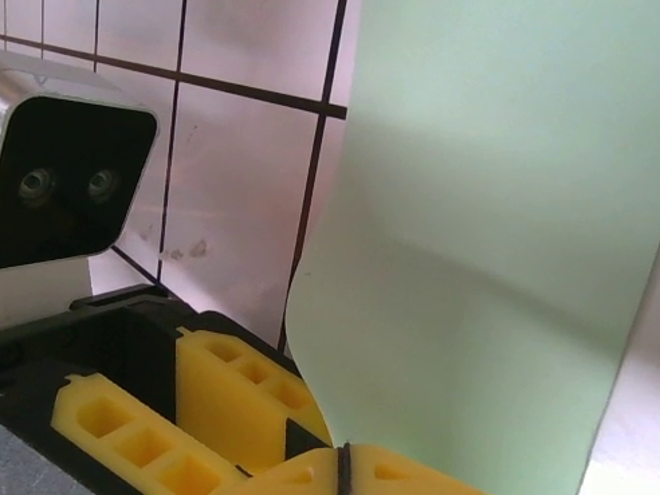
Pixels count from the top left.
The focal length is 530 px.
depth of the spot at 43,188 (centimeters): 11.6
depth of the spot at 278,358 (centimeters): 15.8
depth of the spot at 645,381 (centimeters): 10.7
